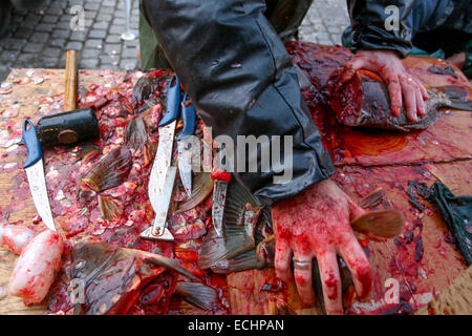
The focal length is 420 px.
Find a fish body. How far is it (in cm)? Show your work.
Location: (376, 103)
Edges: (329, 92), (471, 105)
Size in the image = √((471 − 329)² + (105 − 92)²) = 143 px
Physical size ≈ 28.0 cm
Distance from the camera = focal length × physical size ÷ size in the image = 420 × 28.0 ÷ 143 = 82.2 cm
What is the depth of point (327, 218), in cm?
58.1
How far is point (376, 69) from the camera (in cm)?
85.9
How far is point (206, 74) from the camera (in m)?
0.591
